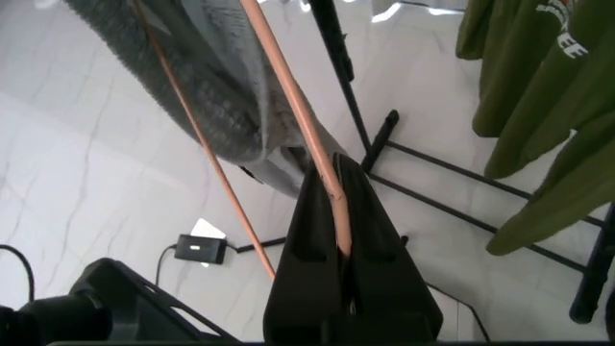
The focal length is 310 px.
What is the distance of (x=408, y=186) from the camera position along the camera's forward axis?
110.5 cm

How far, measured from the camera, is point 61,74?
2013 millimetres

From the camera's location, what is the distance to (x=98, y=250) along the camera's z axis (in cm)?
141.8

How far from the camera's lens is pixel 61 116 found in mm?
1851

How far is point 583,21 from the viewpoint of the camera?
31.8 centimetres

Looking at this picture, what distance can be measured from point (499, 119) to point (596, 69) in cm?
27.3

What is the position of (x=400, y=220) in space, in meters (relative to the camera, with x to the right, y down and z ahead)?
(0.326, 0.166, 1.064)

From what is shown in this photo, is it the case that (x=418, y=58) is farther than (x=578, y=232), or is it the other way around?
(x=418, y=58)

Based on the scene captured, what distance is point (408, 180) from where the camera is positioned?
1115 mm

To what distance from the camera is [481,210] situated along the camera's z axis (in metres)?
0.995

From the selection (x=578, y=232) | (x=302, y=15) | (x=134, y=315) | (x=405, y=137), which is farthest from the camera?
(x=302, y=15)

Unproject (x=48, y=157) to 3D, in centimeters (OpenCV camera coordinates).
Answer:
(-146.5, -8.5, 175.8)

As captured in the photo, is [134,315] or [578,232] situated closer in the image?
[134,315]

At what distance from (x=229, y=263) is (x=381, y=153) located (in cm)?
72.1

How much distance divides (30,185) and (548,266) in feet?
7.879

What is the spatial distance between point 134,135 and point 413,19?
146.1 cm

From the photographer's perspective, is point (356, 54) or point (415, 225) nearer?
point (415, 225)

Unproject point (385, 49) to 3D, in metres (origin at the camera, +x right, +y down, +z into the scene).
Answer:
(0.347, -0.528, 1.336)

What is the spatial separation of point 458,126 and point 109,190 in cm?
159.8

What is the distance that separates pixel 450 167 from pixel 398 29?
2.205 feet

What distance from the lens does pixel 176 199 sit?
138.3cm

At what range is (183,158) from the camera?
4.772ft

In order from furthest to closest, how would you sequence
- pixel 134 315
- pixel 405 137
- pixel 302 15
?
1. pixel 302 15
2. pixel 405 137
3. pixel 134 315
